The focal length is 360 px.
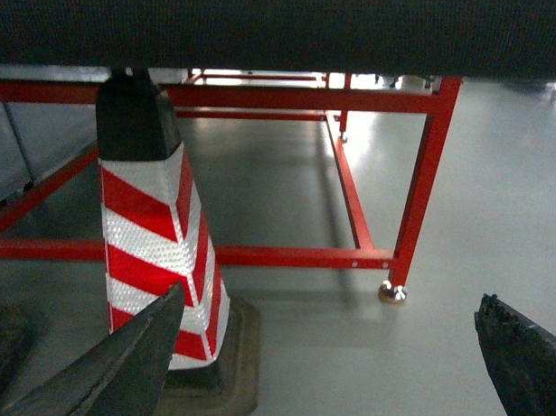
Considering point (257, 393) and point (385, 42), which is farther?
point (257, 393)

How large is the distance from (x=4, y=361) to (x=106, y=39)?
867mm

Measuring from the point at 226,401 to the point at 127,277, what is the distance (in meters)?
0.319

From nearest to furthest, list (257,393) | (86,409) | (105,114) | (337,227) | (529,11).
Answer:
(86,409) → (529,11) → (105,114) → (257,393) → (337,227)

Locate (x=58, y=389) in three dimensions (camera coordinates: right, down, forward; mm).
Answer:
(-40, 33, 65)

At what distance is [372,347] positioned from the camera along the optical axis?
84.5 cm

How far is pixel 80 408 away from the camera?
62 mm

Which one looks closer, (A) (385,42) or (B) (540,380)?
(B) (540,380)

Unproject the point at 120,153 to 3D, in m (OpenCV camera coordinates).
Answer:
(-0.223, -0.077, 0.520)

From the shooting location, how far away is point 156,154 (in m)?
0.523

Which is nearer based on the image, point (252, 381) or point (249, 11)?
point (249, 11)

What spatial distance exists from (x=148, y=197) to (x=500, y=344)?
520 millimetres

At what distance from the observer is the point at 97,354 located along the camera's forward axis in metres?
0.073

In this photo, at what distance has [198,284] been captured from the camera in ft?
2.048

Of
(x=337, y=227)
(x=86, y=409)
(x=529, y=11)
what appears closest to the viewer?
(x=86, y=409)

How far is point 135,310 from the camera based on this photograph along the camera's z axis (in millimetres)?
618

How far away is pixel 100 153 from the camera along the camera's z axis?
518 millimetres

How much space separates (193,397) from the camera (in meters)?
0.699

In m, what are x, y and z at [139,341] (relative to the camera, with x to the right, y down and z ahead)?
(-0.030, 0.029, 0.078)

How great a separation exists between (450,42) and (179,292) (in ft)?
0.448

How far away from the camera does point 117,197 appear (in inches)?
21.34

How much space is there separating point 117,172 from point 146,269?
164 millimetres

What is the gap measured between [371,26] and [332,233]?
111.4 cm
